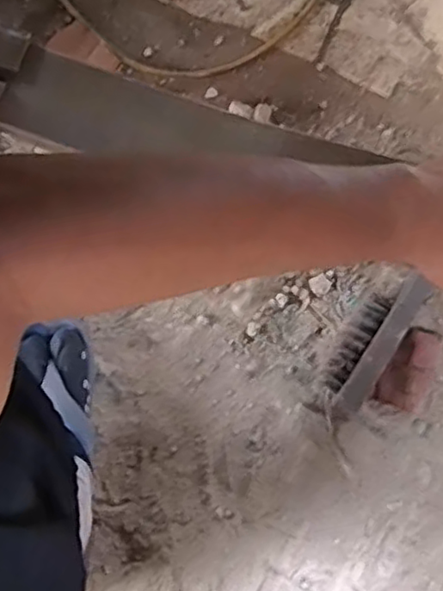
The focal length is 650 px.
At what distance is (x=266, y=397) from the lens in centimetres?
65.6

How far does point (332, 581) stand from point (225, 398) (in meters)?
0.194

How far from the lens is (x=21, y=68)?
0.433m

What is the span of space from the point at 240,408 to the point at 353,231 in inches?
14.87

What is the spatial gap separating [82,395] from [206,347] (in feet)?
0.423

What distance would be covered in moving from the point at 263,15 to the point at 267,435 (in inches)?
18.25

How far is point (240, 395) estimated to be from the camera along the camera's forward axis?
0.655 meters

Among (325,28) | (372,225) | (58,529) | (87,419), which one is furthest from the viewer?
(325,28)

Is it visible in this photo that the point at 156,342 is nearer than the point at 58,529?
No

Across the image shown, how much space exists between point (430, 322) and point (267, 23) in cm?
37.8

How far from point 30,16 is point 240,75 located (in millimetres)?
253

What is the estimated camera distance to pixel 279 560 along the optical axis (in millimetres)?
645

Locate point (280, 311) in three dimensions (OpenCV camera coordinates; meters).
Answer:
(0.061, 0.015, 0.674)

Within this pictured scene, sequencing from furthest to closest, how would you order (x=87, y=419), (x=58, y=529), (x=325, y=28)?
(x=325, y=28) > (x=87, y=419) > (x=58, y=529)

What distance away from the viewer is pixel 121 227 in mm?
222

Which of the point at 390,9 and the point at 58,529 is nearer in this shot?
the point at 58,529

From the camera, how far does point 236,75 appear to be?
712 mm

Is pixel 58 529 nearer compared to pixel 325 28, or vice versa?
pixel 58 529

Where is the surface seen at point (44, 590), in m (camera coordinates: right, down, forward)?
(-0.066, 0.109, 0.259)

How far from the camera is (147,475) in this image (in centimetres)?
65.8

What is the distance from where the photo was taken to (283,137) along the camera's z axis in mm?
444

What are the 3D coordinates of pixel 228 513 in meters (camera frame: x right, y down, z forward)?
(0.006, 0.203, 0.646)

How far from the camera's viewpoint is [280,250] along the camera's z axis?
28.4 centimetres
